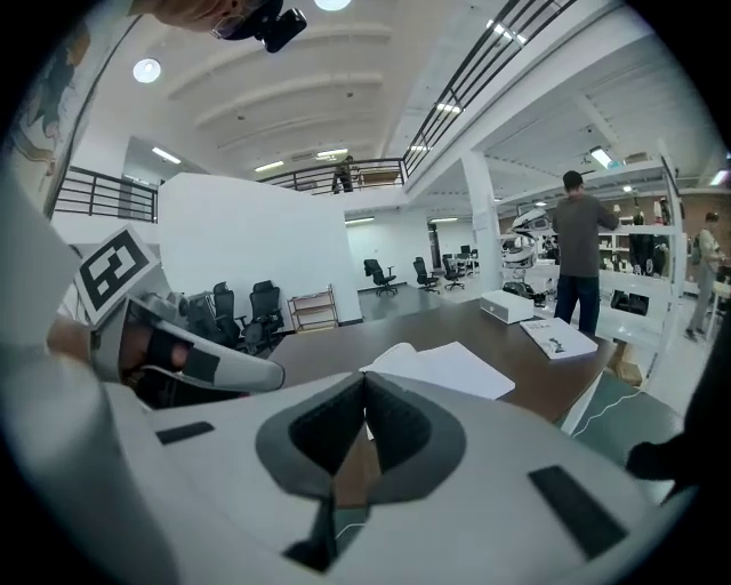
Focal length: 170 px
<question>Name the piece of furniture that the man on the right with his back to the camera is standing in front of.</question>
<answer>A white shelving unit</answer>
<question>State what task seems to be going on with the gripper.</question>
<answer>The gripper seems to be handling or approaching the white paper on the table.</answer>
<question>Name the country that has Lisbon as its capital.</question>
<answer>Portugal</answer>
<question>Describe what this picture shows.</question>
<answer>A fisheye view over a gripper's jaws shows a dark table with papers on it in a large white workspace with office chairs, shelves, an upper level with railings, and a few people.</answer>
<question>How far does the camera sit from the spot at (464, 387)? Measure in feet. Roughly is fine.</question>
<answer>1</answer>
